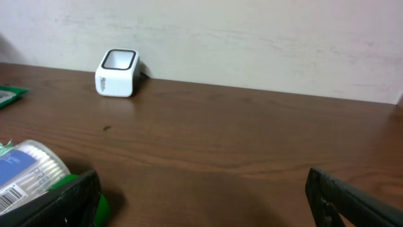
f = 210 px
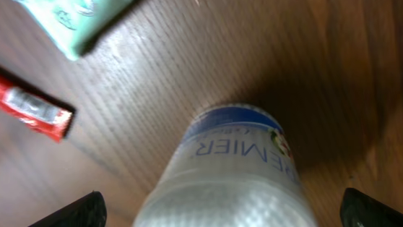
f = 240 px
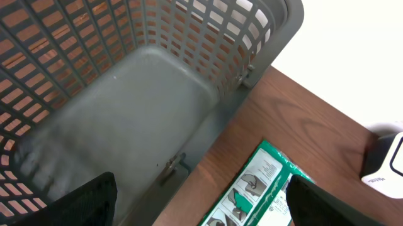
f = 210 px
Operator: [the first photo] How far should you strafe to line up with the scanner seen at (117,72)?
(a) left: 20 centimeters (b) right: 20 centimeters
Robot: a
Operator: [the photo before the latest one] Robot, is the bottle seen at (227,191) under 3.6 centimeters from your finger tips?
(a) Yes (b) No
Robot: a
